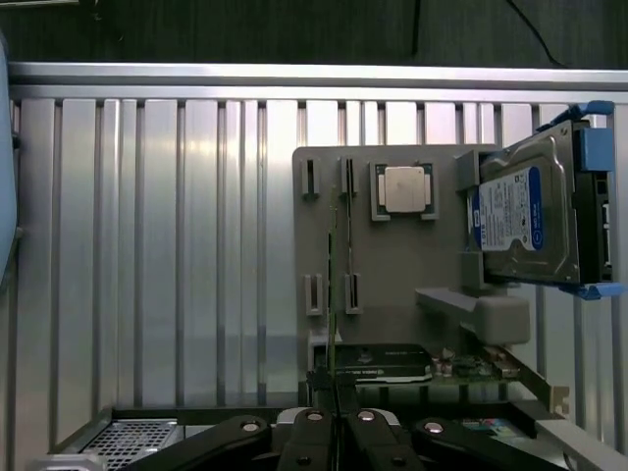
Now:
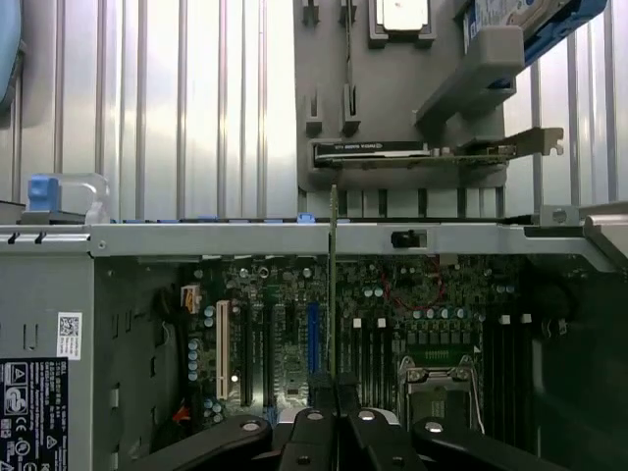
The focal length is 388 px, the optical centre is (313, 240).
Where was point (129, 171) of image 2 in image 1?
[127, 355]
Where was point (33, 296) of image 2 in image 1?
out of view
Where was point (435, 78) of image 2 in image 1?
[437, 255]
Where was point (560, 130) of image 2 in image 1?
[566, 388]
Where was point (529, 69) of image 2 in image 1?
hidden
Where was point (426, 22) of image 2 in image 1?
[429, 202]
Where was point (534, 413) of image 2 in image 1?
out of view
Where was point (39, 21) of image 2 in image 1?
[35, 202]
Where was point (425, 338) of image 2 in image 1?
out of view
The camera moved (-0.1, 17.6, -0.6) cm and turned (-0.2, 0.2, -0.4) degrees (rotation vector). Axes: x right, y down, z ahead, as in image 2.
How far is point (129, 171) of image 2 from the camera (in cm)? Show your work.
In image 1: (127, 355)
Lens distortion: small
With the camera's turn undone = (127, 355) rotated by (0.2, -0.2, 0.4) degrees = (125, 352)
Disparity in y = 352 - 171 = 181 px
Pixels from centre = 352 - 240 = 112 px
Depth = (focal length · move down - pixels from centre · move ahead) / disparity = (388 · 17.6 - 112 · (-0.6)) / 181 = (6828.8 - (-67.2)) / 181 = 6896 / 181 = 38.1 cm
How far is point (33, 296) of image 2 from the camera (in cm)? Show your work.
In image 1: out of view, so can't triangulate
Estimated depth ≈ 20.9 cm
